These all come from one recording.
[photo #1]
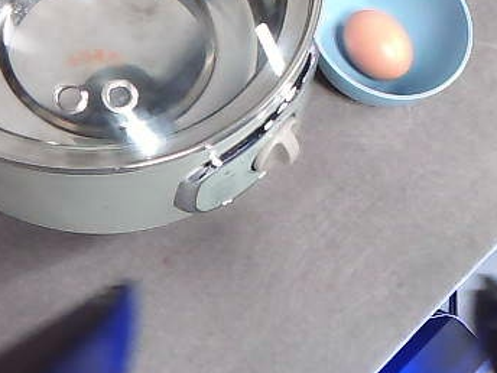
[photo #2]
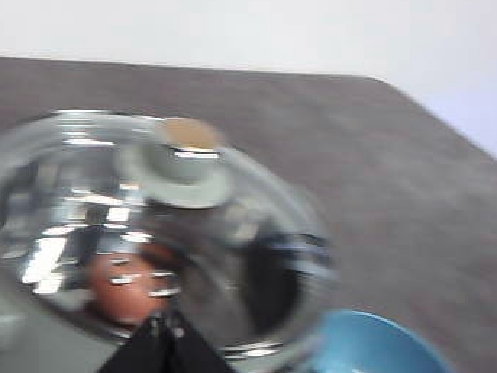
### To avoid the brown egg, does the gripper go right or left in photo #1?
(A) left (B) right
A

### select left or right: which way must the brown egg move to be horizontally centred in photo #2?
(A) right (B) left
A

